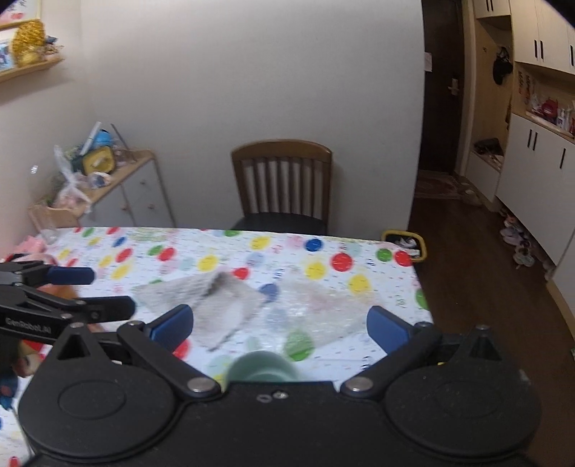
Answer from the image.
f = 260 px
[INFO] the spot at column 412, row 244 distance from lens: 129.8 cm.
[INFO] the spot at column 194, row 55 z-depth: 90.3 cm.
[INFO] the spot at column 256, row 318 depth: 40.8 cm.
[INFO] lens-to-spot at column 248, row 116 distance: 106.3 cm.
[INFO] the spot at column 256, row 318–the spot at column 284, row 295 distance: 6.2 cm.
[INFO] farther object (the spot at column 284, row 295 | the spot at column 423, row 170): The spot at column 423, row 170.
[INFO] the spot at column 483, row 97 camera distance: 181.8 cm.
